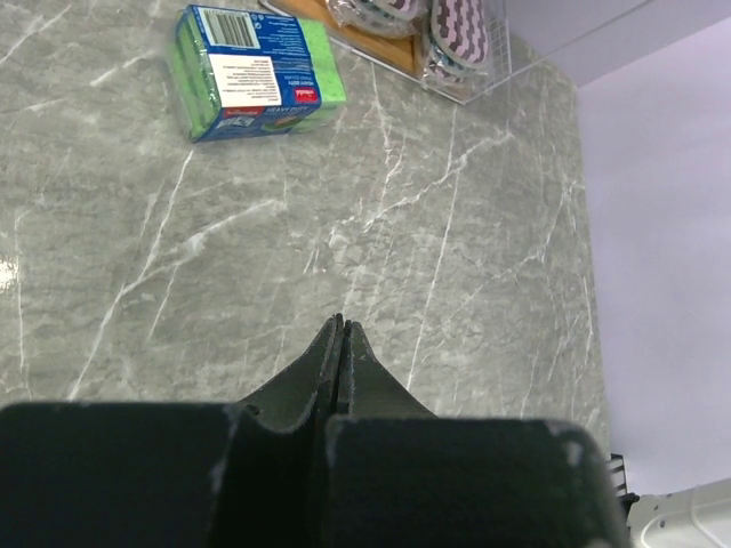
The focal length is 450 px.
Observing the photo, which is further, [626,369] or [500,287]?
[626,369]

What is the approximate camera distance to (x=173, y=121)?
1.142 feet

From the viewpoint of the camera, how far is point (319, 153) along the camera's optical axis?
437mm

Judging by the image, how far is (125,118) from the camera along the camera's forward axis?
32.5 centimetres

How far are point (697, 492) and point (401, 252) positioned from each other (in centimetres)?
36.1

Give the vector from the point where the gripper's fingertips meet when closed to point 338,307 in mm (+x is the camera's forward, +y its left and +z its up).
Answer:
(277, 18, -12)

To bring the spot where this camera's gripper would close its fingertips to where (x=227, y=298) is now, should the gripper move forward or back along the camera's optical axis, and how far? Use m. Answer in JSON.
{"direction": "forward", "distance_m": 0.208}

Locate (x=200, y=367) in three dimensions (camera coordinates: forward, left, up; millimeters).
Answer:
(336, 123, -68)

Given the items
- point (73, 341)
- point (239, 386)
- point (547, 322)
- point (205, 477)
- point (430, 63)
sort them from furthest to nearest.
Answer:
1. point (547, 322)
2. point (430, 63)
3. point (239, 386)
4. point (73, 341)
5. point (205, 477)

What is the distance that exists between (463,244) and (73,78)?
0.427m

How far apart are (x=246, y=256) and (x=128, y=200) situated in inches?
3.81

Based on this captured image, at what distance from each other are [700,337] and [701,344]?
0.035 feet

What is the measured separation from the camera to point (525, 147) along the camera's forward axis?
2.314ft

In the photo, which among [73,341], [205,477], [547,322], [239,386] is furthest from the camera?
[547,322]

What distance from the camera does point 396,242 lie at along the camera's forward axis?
0.488 meters

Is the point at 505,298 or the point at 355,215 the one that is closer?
the point at 355,215

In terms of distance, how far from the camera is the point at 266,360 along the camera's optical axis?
371 millimetres

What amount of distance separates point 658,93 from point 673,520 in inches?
27.79

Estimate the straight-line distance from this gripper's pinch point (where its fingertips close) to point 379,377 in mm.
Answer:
55

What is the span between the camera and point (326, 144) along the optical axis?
0.445 m

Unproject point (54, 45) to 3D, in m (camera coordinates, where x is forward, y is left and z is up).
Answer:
(0.302, 0.212, 0.159)

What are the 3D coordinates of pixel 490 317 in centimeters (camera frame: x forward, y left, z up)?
(58.1, -16.5, -5.3)

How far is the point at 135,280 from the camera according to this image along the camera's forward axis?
0.315m

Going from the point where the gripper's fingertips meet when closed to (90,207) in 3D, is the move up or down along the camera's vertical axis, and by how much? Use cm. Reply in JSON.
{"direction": "up", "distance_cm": 6.5}

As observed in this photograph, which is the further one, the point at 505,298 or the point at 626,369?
the point at 626,369

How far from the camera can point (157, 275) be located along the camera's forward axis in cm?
32.5

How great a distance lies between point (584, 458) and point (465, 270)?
541mm
